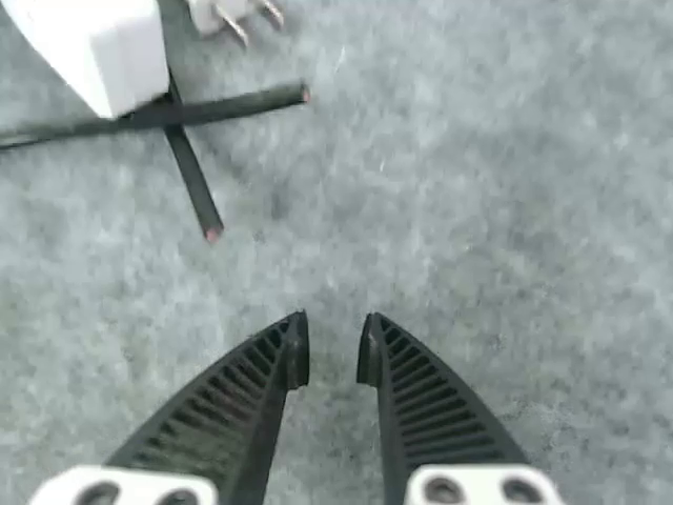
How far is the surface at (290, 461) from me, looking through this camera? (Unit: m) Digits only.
0.132
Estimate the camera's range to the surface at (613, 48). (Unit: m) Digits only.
0.157
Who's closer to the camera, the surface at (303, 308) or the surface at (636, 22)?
surface at (303, 308)
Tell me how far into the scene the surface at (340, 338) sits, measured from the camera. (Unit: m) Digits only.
0.137
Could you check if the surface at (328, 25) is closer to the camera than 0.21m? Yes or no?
yes
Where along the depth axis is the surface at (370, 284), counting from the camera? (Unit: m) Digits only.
0.140
